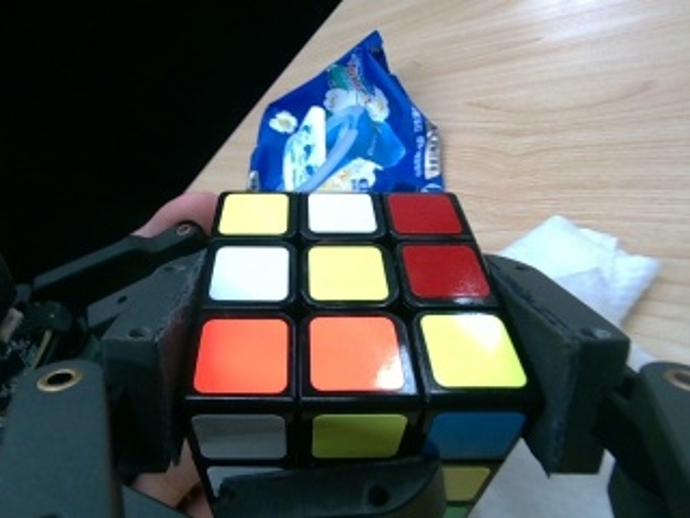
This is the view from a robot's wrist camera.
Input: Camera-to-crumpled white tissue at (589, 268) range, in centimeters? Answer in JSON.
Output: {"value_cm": 18.0}
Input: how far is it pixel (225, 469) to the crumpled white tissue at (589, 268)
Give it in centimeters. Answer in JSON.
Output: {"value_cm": 15.4}
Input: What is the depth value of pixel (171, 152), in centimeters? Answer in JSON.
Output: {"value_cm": 77.2}
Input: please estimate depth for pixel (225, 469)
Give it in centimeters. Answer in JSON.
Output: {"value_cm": 7.7}
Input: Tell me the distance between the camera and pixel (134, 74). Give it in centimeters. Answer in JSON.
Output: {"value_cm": 70.6}
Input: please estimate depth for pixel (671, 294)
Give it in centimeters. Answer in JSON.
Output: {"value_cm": 17.7}
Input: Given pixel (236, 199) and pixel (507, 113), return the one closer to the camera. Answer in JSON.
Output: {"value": "pixel (236, 199)"}
